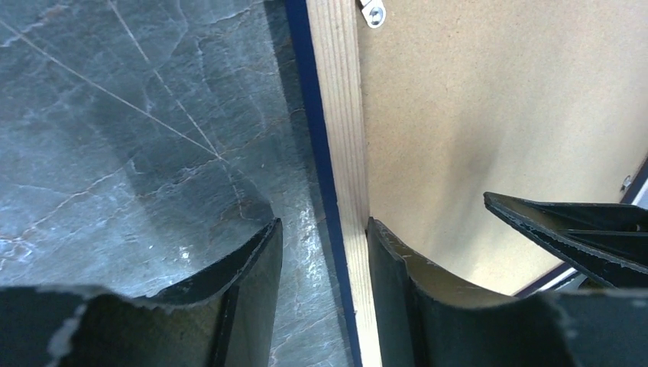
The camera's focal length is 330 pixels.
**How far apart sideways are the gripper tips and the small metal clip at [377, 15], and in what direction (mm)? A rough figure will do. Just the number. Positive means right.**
18

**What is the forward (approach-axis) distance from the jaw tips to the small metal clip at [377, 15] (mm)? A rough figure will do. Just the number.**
33

